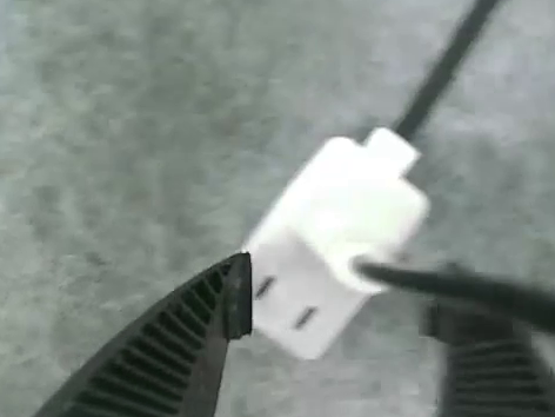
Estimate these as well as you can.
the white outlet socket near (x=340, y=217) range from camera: 0.141 metres
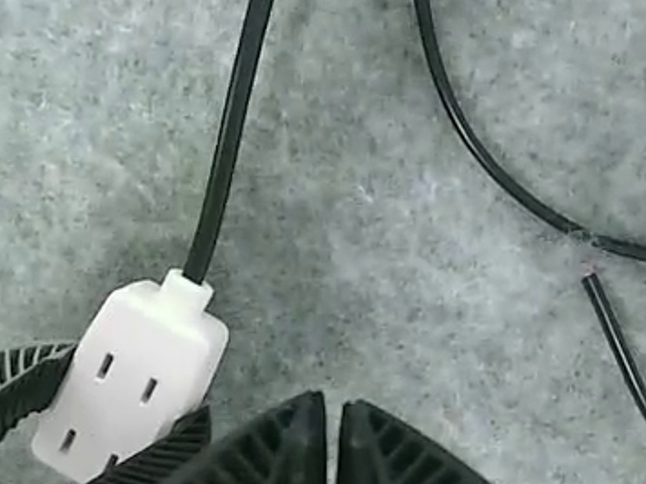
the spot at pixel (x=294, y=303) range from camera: 0.221 metres
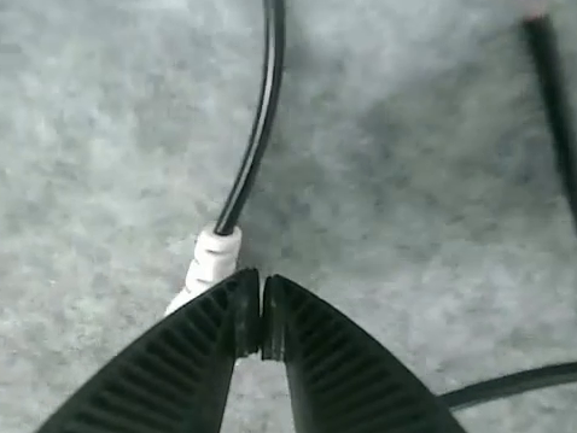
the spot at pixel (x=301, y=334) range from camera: 0.108 metres
